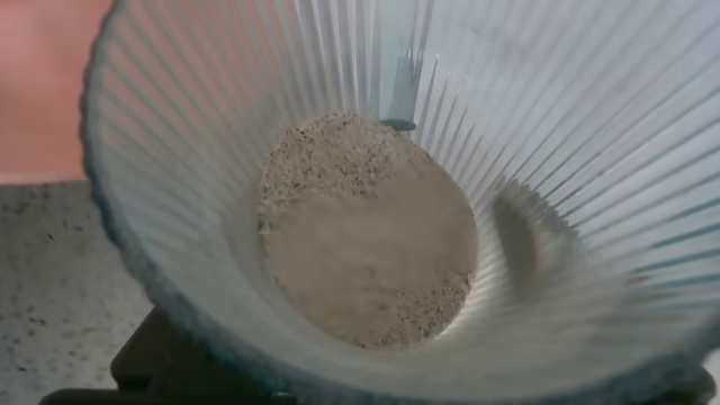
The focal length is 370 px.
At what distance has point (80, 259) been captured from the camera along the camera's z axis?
158 millimetres

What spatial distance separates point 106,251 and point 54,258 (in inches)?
0.77

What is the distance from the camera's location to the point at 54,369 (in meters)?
0.158

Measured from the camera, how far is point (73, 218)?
0.153 meters

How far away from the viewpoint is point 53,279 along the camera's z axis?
15.1 centimetres

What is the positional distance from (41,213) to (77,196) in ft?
0.045

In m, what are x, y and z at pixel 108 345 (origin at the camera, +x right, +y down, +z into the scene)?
(-0.120, 0.067, 0.175)

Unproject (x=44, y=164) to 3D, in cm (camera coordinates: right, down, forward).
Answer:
(-7.6, -1.0, 8.8)

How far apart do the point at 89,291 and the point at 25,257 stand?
1.18 inches

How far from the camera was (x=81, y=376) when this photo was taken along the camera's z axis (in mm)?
168

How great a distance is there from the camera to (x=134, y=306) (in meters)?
0.182

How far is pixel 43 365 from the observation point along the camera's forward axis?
0.507 feet

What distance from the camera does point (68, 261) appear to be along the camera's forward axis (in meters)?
0.154

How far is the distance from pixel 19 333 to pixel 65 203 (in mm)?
55

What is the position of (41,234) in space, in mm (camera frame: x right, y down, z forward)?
(-127, 11, 145)

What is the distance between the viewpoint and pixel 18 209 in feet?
0.451
